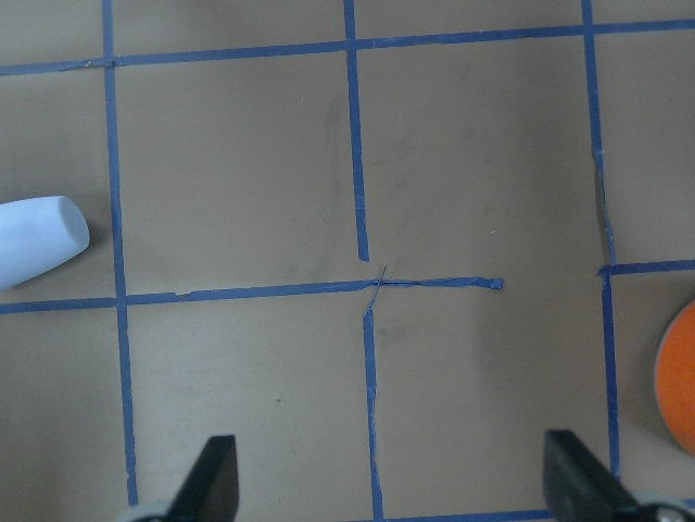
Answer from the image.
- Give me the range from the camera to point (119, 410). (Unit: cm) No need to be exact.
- 51 cm
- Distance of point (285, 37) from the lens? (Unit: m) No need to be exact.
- 0.50 m
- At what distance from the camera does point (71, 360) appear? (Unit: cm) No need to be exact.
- 51 cm
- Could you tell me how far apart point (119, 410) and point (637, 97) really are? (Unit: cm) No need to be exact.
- 61 cm
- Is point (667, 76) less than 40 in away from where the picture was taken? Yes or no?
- Yes
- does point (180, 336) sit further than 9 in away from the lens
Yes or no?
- Yes
